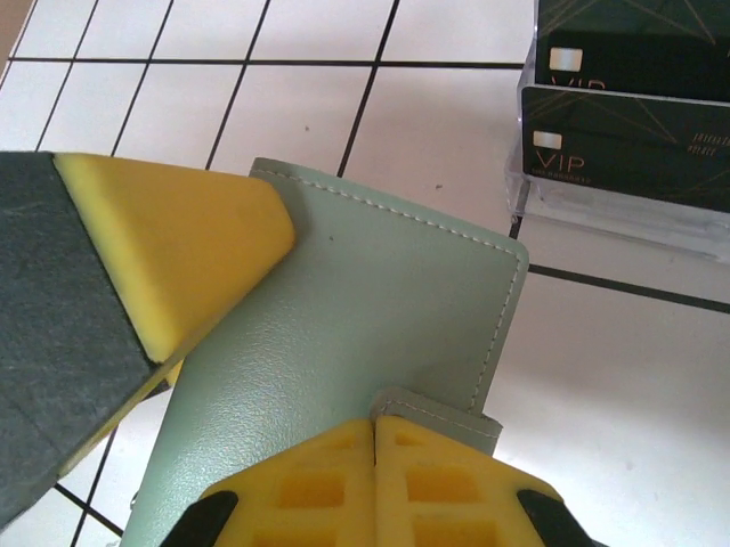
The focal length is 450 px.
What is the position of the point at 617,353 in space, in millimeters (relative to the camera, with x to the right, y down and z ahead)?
(102, 30, 180)

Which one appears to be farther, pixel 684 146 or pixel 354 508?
pixel 684 146

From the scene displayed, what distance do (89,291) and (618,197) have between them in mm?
198

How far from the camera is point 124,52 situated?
0.360 meters

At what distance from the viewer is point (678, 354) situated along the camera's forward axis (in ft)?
0.563

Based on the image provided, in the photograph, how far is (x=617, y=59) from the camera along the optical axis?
15.5cm

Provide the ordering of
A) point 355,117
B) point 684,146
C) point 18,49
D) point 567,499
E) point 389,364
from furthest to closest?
point 18,49 → point 355,117 → point 567,499 → point 684,146 → point 389,364

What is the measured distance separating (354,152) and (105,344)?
0.666 feet

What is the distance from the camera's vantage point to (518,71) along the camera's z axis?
224mm

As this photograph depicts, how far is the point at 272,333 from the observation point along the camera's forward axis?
9.7 centimetres

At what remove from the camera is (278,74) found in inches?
11.33

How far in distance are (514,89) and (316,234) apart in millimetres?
173

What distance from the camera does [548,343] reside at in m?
0.191

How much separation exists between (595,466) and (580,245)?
90mm

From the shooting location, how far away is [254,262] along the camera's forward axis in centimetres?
8.6

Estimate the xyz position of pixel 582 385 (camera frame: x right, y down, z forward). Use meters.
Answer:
(0.088, 0.044, 0.182)

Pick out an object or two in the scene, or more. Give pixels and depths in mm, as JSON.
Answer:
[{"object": "white tiled table", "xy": [616, 386], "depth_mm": 177}, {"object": "sage-green card holder", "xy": [376, 285], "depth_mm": 96}]
